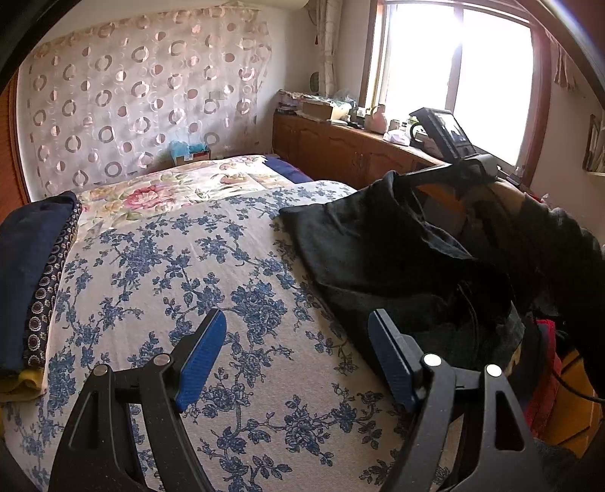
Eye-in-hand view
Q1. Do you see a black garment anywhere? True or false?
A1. True.

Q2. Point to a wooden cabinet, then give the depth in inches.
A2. [340, 148], 62.6 inches

